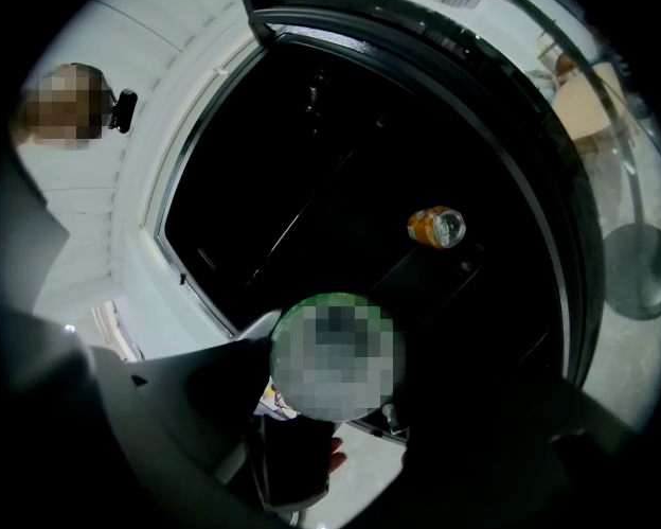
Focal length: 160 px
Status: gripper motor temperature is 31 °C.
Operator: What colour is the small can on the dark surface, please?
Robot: Mostly orange
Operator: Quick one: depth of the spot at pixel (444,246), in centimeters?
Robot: 20.2 cm.
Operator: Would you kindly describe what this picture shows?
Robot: A wide-angle gripper view shows an orange can on a black surface, with a round, green-edged, pixelated object near the gripper and pale walls around the edges.
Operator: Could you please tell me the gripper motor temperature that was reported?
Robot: The reported gripper motor temperature is 31 °C.
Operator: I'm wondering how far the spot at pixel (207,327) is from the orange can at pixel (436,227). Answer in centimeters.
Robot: 177.5 cm.
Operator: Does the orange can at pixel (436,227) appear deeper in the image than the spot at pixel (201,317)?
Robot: No.
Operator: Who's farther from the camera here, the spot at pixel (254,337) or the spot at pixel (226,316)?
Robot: The spot at pixel (226,316).
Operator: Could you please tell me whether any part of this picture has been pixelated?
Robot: Yes, parts of the picture have been pixelated.
